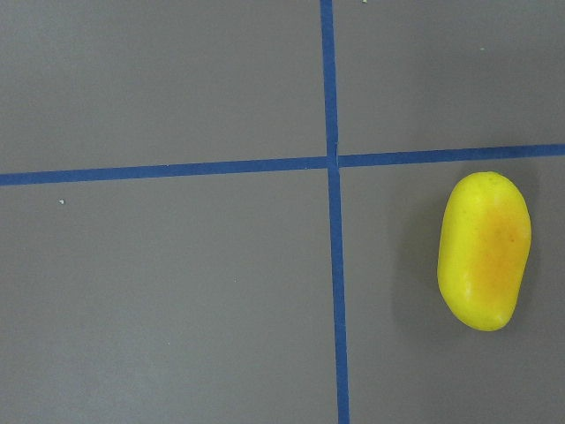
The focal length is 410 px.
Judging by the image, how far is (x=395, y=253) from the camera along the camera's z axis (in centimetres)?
35.7

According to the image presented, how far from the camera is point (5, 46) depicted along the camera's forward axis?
0.364 meters

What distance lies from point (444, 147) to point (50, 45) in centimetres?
35.6

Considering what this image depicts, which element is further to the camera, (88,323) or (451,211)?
(88,323)

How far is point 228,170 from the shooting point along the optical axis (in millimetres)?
360

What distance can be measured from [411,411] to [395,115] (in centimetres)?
26.3

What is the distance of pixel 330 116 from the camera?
35.1 cm

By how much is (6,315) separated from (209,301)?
19.2 cm

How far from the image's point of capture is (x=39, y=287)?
14.83 inches

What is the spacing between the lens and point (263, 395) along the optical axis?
37.7 centimetres

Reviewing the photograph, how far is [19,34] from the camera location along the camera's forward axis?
36.2 cm

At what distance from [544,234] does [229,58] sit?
1.019ft

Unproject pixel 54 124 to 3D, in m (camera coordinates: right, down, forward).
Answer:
(-0.204, -0.080, 0.366)

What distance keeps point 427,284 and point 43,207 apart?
35.0cm

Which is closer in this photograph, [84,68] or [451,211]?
[451,211]

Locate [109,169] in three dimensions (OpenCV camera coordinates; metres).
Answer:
(-0.154, -0.040, 0.367)

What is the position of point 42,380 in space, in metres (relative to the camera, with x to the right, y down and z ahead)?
(-0.226, 0.157, 0.384)

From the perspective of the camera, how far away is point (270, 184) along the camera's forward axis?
0.358m

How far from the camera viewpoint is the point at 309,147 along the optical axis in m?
0.355
